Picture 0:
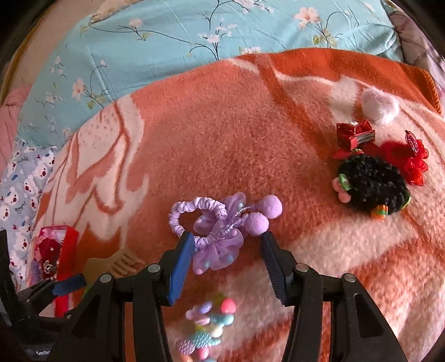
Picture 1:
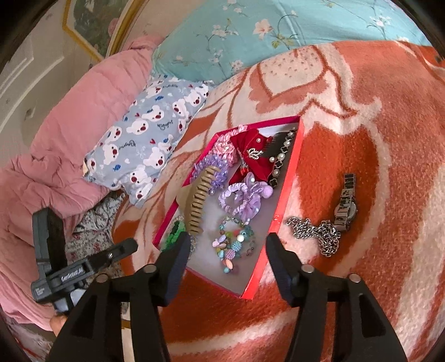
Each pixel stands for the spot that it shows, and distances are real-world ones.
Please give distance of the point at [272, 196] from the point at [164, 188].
approx. 33.1 cm
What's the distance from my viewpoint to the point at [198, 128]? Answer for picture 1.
approx. 55.2 cm
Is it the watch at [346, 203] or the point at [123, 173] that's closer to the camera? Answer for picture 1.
the watch at [346, 203]
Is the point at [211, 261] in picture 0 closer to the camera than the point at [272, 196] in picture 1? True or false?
true
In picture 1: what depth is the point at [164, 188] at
approx. 45.7 cm
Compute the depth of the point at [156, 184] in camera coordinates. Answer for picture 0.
approx. 20.9 cm
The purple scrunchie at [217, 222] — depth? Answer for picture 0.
approx. 12.3 cm
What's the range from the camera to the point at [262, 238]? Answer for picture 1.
approx. 20.1 cm
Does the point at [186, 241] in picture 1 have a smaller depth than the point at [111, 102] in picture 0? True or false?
true
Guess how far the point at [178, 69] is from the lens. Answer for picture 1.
approx. 58.5 cm
